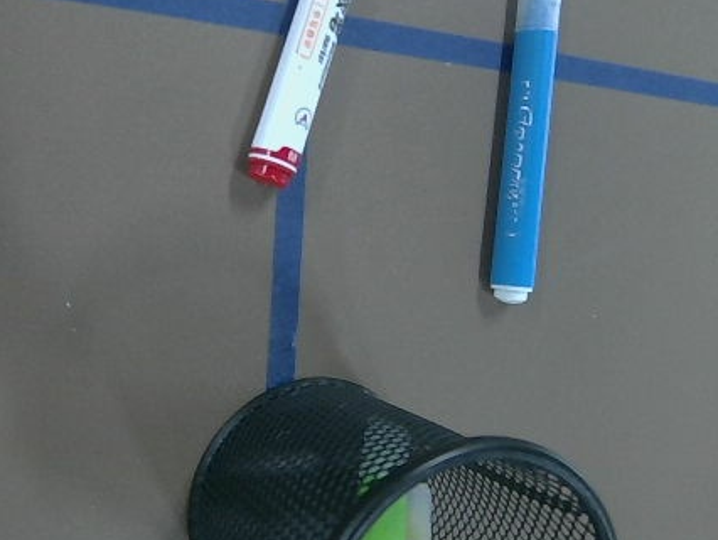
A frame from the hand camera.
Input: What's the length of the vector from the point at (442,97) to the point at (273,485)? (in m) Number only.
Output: 0.147
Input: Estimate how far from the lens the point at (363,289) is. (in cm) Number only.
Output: 26.8
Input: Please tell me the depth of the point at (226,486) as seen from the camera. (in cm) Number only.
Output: 22.9
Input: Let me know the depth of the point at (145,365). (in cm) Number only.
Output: 23.7
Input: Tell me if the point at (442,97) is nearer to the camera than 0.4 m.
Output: Yes.
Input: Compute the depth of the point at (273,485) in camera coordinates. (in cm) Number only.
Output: 21.0
